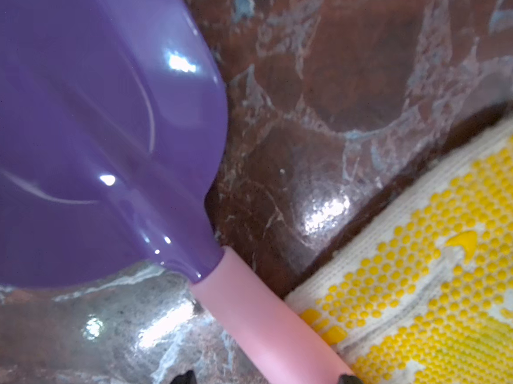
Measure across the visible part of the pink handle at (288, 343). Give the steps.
True size ~ 2.1 cm
Edges: (260, 370), (308, 326)
Apparent size = sqrt((308 - 260)**2 + (370 - 326)**2) = 65 px
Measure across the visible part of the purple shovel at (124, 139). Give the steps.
True size ~ 7.8 cm
Edges: (52, 286), (188, 12)
Apparent size = sqrt((188 - 52)**2 + (286 - 12)**2) = 306 px
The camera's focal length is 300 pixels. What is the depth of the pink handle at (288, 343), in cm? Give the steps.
Distance = focal length * true size / apparent size = 300 * 2.1 / 65 = 9.7 cm
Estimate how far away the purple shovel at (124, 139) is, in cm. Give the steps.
Distance = focal length * true size / apparent size = 300 * 7.8 / 306 = 7.6 cm
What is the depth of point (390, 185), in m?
0.098
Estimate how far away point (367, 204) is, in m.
0.100
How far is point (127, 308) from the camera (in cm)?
10.7
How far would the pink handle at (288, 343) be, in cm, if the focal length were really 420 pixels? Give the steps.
Distance = focal length * true size / apparent size = 420 * 2.1 / 65 = 13.6 cm
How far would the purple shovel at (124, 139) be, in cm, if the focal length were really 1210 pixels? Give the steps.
Distance = focal length * true size / apparent size = 1210 * 7.8 / 306 = 30.8 cm
